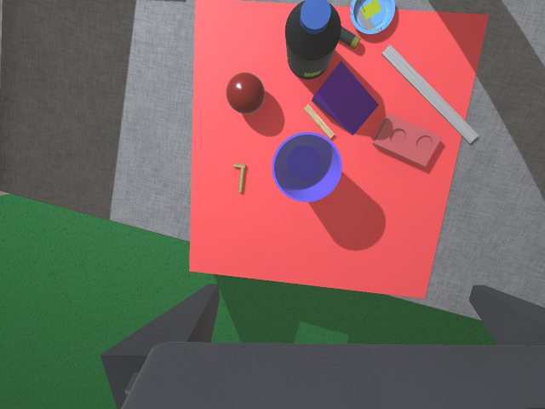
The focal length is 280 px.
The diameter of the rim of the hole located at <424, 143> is 0.024 meters.
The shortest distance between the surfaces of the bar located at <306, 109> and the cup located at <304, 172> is 0.023 meters.
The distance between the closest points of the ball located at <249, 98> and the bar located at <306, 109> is 0.062 meters.
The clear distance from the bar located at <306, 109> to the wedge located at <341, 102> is 0.007 meters.
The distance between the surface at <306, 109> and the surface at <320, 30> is 0.145 meters.
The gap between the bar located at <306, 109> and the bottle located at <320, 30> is 0.036 meters.
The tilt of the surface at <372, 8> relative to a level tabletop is 0°.
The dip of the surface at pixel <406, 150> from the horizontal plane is 0°.
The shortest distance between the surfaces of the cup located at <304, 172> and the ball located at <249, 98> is 0.071 meters.
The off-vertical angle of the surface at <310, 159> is 90°.
